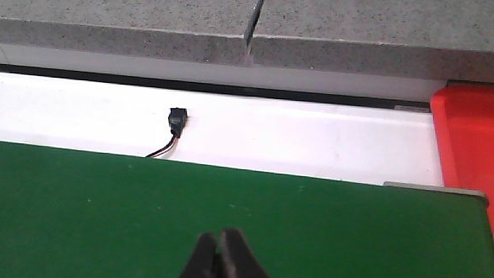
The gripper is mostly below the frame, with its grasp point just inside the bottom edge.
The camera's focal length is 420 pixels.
In the left-right direction, the green conveyor belt is displaced from the claw by 11.0 centimeters to the left.
The approach-axis offset between the TCP and the green conveyor belt is 20.2 centimeters.
